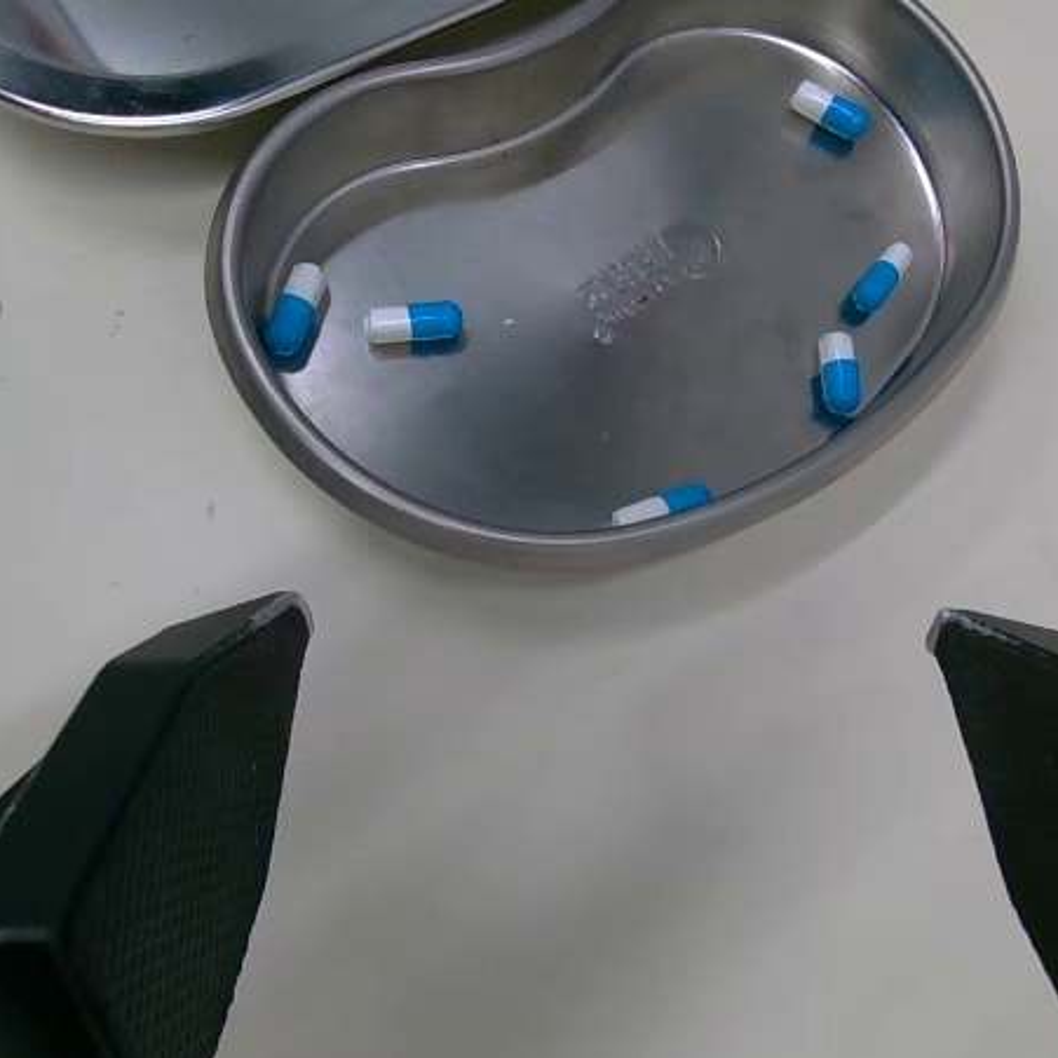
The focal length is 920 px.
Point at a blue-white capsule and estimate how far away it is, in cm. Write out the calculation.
Position in the image: (841, 116)
Endpoints: (796, 94), (866, 129)
Size in pixels = √((866 - 796)² + (129 - 94)²) = 78 px
Real size ≈ 1.8 cm
Depth = focal length · real size / size in pixels = 920 · 1.8 / 78 = 21.2 cm
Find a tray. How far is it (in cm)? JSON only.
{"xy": [589, 153], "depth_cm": 20.6}
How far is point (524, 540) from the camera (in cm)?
15.7
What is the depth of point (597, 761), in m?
0.166
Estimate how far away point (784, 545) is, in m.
0.187
